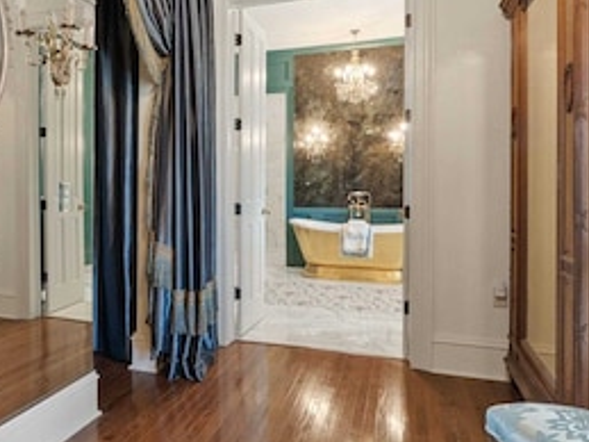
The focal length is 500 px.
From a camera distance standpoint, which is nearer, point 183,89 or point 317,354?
point 183,89

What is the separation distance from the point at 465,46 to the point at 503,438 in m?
2.29

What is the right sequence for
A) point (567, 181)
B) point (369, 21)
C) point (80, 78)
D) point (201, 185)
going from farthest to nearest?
point (369, 21)
point (201, 185)
point (80, 78)
point (567, 181)

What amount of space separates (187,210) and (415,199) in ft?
4.62

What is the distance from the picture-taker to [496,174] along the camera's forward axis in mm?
3191

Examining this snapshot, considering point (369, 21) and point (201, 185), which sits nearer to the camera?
point (201, 185)

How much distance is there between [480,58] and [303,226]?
12.3ft

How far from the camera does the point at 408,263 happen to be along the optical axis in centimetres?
338

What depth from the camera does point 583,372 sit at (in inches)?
76.8

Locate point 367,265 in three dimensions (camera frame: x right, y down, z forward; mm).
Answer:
(752, 474, 6331)

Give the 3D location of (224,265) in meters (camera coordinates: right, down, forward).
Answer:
(-0.55, 0.29, 3.54)

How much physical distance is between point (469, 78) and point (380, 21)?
346 cm

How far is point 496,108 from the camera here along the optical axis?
3.15m

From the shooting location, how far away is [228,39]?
344 centimetres

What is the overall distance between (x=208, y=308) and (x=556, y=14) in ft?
7.45

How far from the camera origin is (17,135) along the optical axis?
2067 mm

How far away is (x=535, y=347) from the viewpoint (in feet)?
8.85

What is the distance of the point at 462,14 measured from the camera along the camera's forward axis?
313cm

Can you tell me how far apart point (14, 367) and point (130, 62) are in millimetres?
1806

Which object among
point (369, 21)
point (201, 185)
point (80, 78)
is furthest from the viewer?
point (369, 21)

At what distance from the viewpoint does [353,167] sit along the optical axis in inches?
282

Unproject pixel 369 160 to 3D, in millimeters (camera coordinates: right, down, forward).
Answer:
(907, -885, 7112)

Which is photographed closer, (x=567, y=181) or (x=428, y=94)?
(x=567, y=181)
